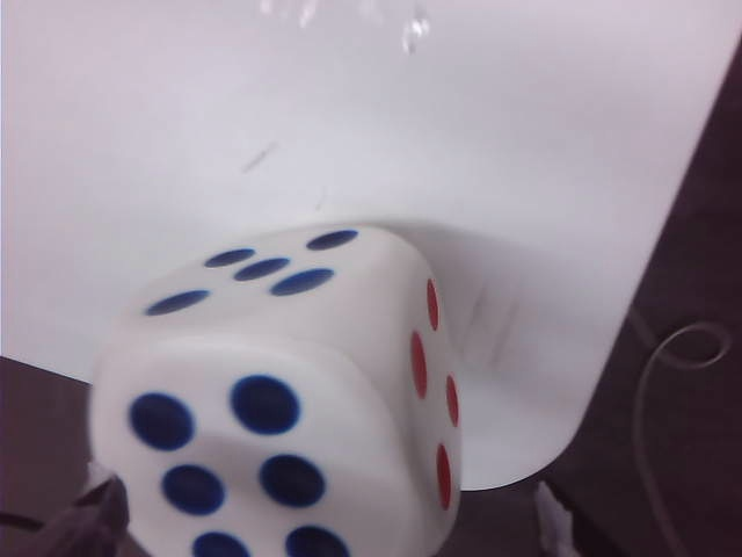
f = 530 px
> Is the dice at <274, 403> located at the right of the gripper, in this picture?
No
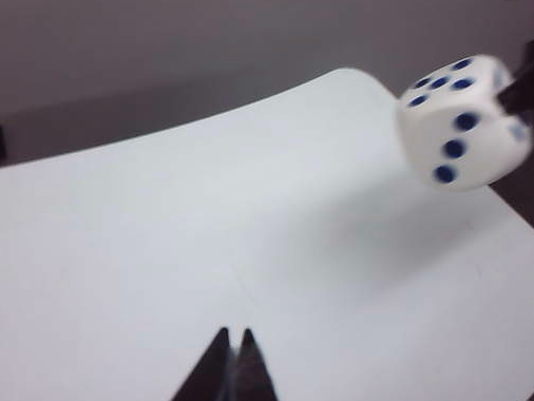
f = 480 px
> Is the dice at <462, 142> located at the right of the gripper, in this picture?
Yes
